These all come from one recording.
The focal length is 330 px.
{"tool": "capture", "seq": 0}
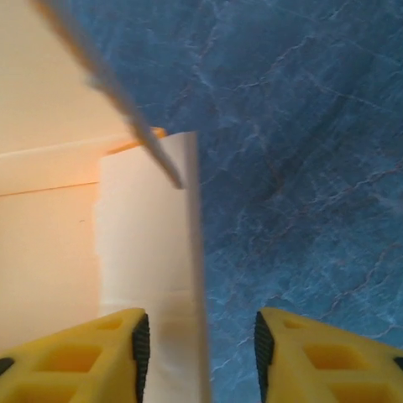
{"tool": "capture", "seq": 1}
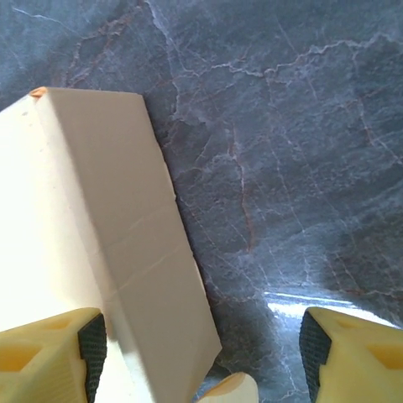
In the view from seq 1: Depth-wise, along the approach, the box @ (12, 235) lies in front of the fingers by 2.1 centimeters.
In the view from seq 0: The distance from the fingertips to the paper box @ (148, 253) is 2.6 centimeters.
